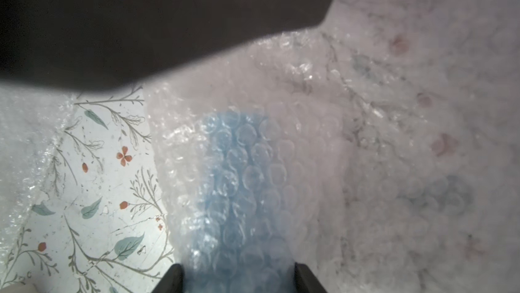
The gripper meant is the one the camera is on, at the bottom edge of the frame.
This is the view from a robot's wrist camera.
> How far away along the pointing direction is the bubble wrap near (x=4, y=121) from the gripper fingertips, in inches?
5.3in.
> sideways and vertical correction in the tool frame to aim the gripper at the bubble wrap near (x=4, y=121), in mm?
236mm left, 28mm up.
